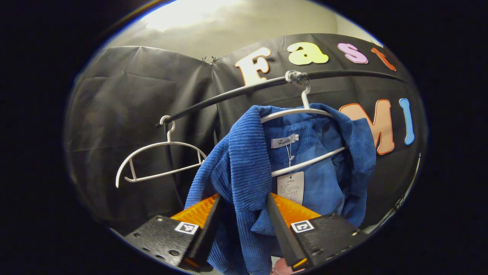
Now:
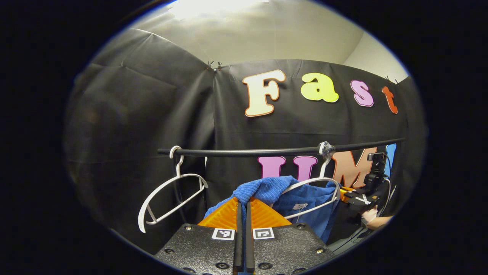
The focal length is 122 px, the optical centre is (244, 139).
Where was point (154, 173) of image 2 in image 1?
[160, 154]
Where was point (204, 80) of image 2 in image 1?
[201, 73]
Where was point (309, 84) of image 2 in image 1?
[295, 53]
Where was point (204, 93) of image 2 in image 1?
[202, 83]
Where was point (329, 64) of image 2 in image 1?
[311, 34]
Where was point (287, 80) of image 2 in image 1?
[274, 53]
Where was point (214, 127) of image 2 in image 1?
[217, 109]
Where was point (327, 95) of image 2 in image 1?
[316, 58]
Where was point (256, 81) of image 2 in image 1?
[246, 62]
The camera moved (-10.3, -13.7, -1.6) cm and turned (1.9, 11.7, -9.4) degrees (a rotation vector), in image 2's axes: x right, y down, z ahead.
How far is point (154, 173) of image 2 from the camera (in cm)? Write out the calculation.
In image 1: (160, 154)
Lens distortion: too large to triangulate
Depth ~ 38.3 cm
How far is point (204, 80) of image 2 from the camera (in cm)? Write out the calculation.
In image 1: (201, 73)
Lens distortion: too large to triangulate
Depth ~ 72.2 cm
